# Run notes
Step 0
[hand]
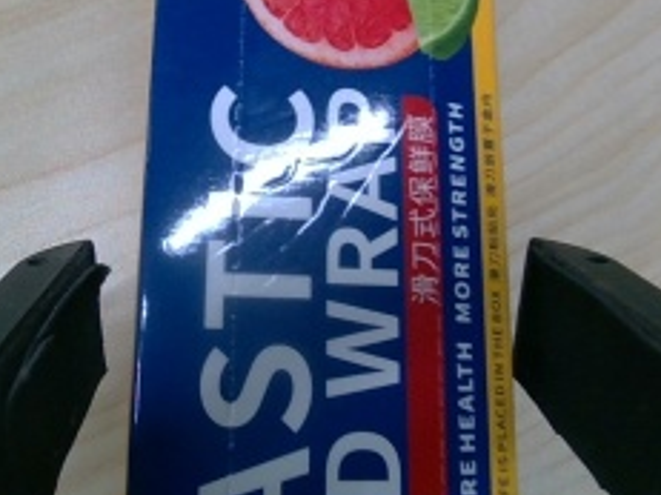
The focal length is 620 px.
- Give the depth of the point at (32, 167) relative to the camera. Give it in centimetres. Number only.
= 12.0
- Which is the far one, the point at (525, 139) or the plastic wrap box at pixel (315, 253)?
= point at (525, 139)
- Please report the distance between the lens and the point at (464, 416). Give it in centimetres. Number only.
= 8.8
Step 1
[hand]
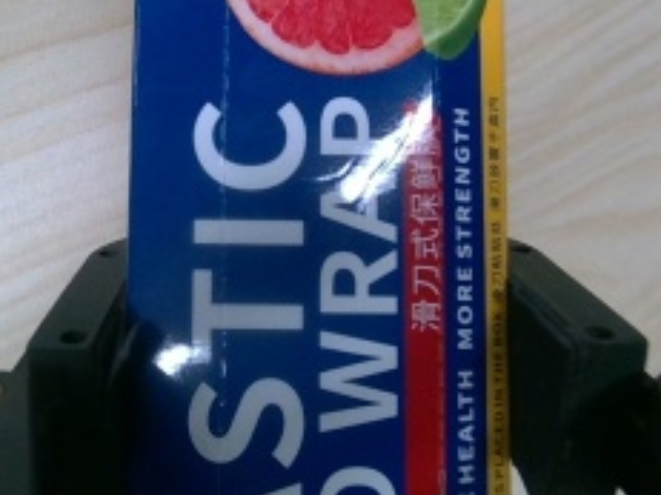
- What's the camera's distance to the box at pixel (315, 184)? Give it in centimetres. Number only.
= 8.5
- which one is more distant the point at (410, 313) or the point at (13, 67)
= point at (13, 67)
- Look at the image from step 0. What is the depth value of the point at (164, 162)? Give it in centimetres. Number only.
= 8.5
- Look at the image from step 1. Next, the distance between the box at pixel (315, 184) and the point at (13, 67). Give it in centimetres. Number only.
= 11.1
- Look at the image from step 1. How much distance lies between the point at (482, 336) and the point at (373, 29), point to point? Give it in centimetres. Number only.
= 4.6
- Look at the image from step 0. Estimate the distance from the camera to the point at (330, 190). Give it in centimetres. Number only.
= 8.9
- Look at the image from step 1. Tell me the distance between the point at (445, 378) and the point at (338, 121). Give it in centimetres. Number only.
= 3.8
